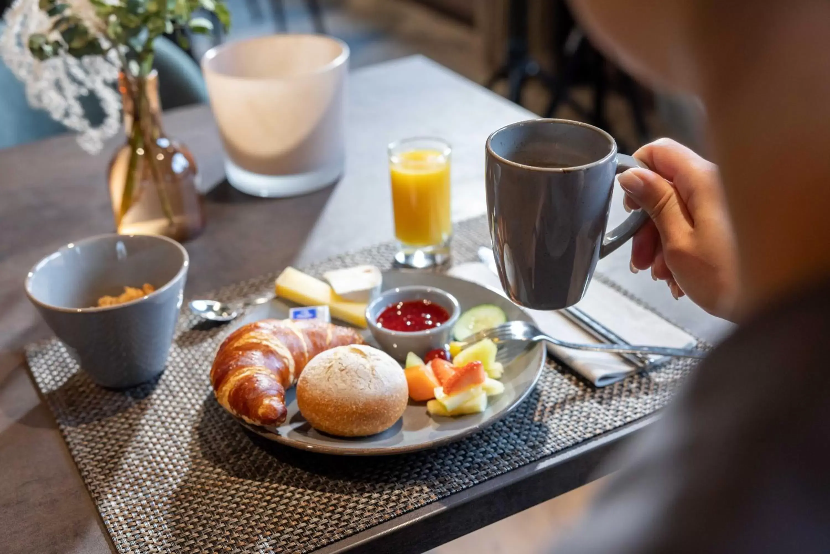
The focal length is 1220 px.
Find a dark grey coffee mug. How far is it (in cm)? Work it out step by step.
Pixel: (553, 207)
Edges: (546, 309), (558, 119)
Apparent size = √((558 − 546)² + (309 − 119)²) = 190 px
Physical size ≈ 12.2 cm
Distance = focal length × physical size / apparent size = 1220 × 12.2 / 190 = 78.3 cm
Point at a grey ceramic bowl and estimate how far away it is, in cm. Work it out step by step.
Pixel: (119, 326)
Edges: (65, 246), (163, 367)
Apparent size = √((163 − 65)² + (367 − 246)²) = 156 px
Physical size ≈ 11.6 cm
Distance = focal length × physical size / apparent size = 1220 × 11.6 / 156 = 90.7 cm
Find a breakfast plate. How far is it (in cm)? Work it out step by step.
Pixel: (415, 413)
Edges: (248, 428), (542, 348)
Apparent size = √((542 − 248)² + (428 − 348)²) = 305 px
Physical size ≈ 21.1 cm
Distance = focal length × physical size / apparent size = 1220 × 21.1 / 305 = 84.4 cm
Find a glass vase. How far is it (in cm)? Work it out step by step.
Pixel: (152, 171)
Edges: (132, 76), (167, 236)
Apparent size = √((167 − 132)² + (236 − 76)²) = 164 px
Physical size ≈ 14.7 cm
Distance = focal length × physical size / apparent size = 1220 × 14.7 / 164 = 109.4 cm
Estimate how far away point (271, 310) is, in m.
0.971
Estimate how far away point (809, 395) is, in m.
0.461
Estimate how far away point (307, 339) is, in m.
0.901
